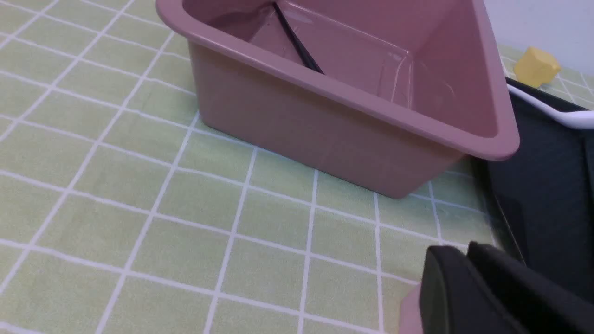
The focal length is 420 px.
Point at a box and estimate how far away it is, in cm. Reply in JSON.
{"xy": [325, 125], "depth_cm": 26.2}
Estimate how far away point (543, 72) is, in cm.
52.1
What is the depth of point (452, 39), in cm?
40.1
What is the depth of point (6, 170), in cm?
23.3
